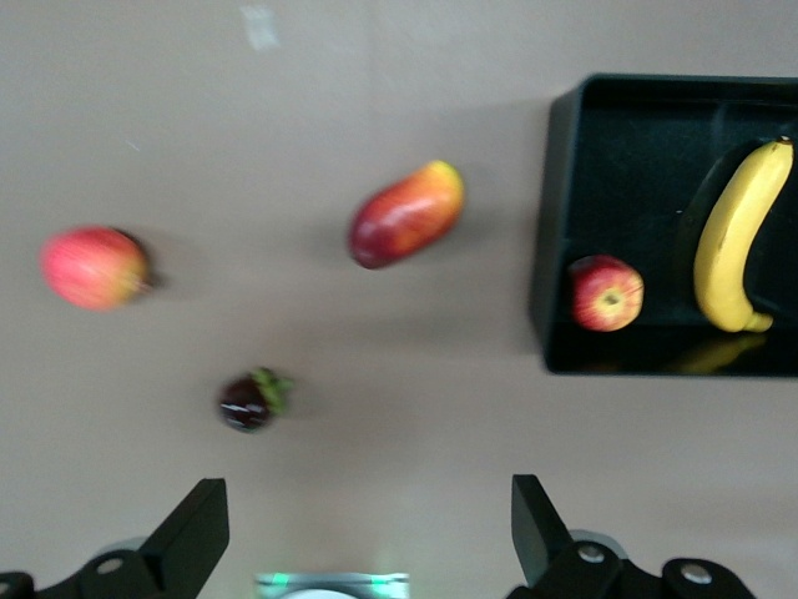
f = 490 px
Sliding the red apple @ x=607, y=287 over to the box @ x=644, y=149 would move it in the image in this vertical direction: up.
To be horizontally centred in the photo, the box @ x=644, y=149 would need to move left.
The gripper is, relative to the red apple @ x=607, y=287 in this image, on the left.
